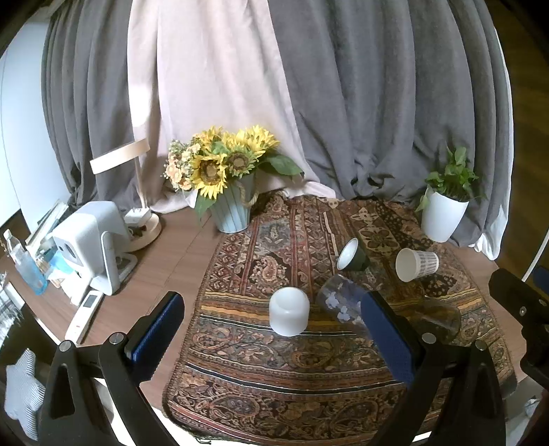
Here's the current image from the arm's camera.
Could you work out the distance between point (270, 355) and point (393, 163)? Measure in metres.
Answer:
0.537
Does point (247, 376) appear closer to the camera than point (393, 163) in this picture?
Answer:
yes
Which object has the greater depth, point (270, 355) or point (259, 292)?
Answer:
point (259, 292)
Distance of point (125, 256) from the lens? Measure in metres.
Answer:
0.485
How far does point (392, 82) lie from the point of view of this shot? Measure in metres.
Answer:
0.405
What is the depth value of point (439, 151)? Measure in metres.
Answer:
0.486
